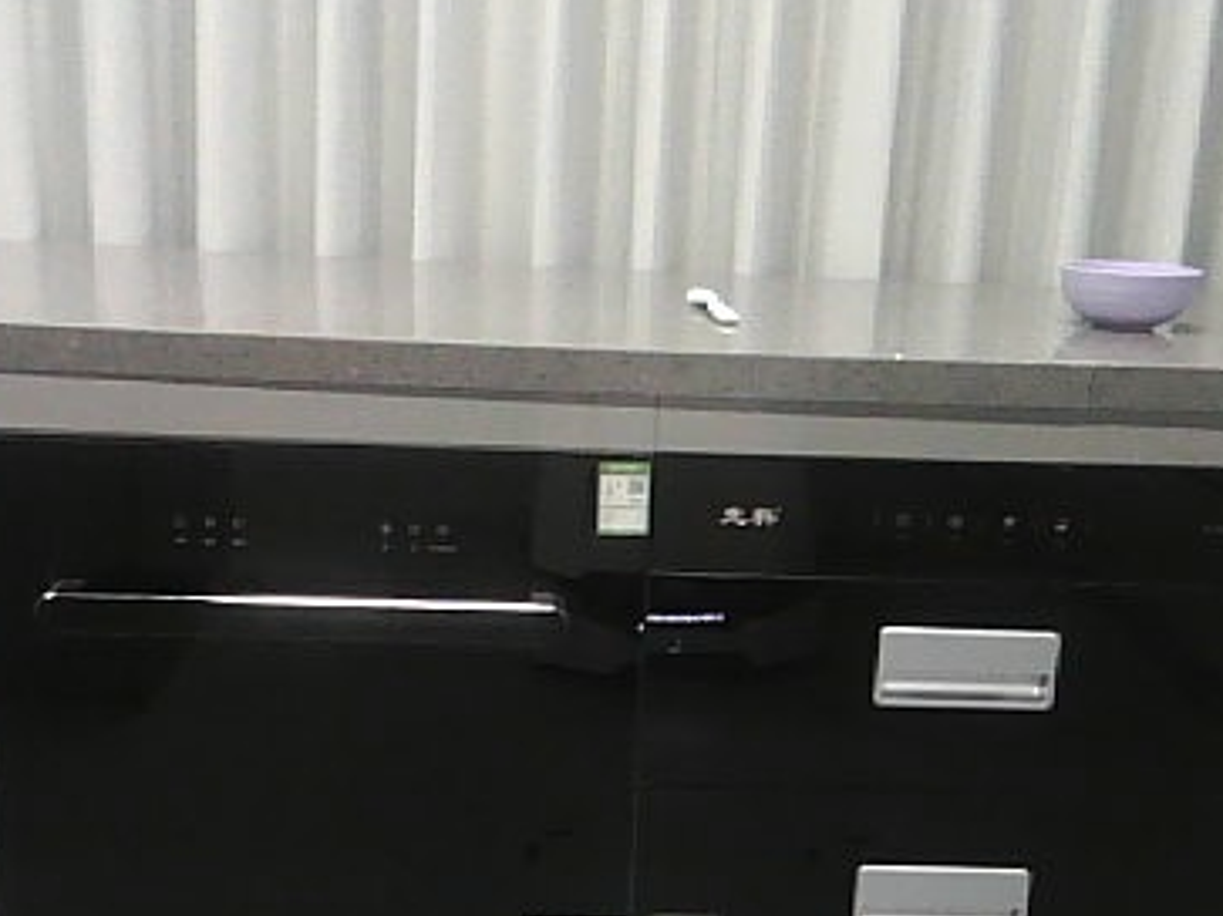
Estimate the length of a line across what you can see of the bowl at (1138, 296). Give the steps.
Physical span: about 11.7 cm
Endpoints: (1066, 296), (1194, 296)
Span in the image = 1194 - 1066 = 128 px
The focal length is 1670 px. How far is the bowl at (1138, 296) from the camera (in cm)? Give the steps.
Depth = focal length * physical span / span in the image = 1670 * 11.7 / 128 = 152.6 cm
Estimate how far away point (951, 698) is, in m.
1.52
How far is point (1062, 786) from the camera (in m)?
1.55
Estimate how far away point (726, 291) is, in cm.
179.8
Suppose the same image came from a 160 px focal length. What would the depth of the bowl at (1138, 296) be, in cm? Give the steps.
Depth = focal length * physical span / span in the image = 160 * 11.7 / 128 = 14.6 cm
